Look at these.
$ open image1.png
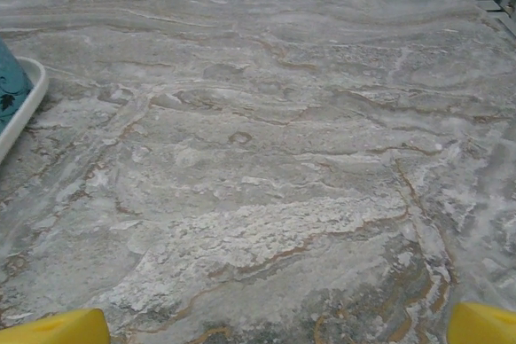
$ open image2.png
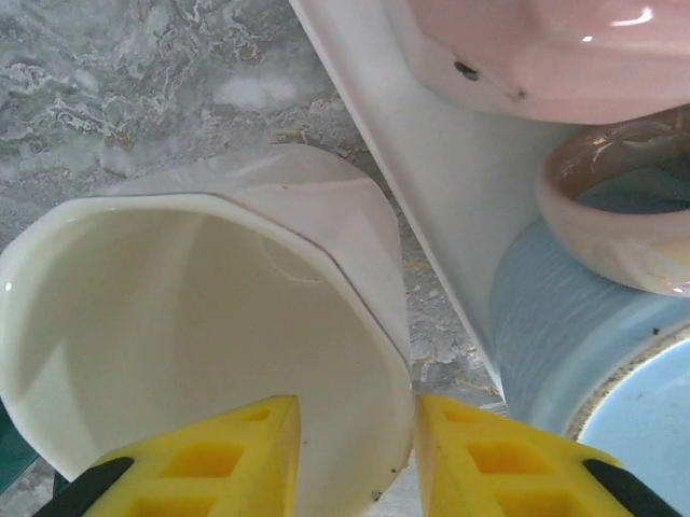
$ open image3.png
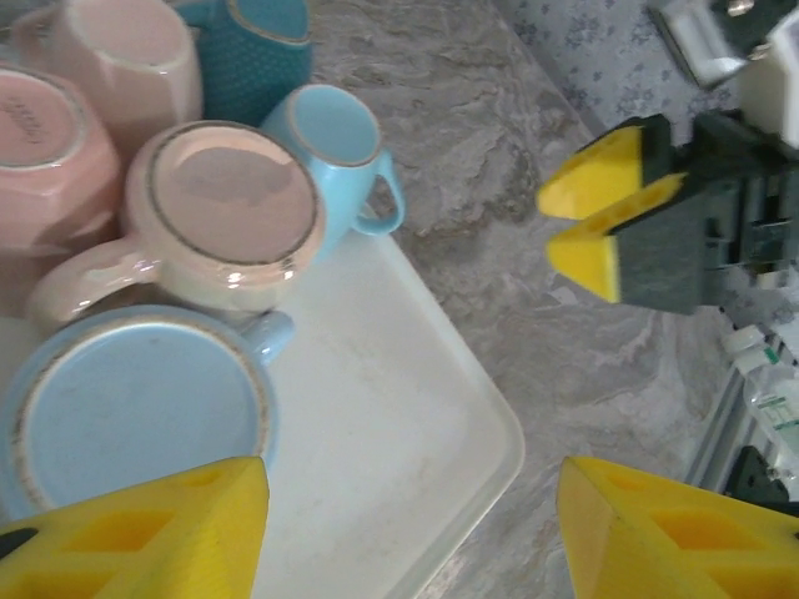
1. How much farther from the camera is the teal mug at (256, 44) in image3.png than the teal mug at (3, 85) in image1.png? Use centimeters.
6 cm
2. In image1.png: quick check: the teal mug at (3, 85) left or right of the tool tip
left
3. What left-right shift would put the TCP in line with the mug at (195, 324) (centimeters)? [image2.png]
left: 5 cm
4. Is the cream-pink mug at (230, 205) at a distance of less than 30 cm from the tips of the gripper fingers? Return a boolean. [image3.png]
true
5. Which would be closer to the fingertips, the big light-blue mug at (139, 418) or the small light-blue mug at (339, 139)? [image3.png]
the big light-blue mug
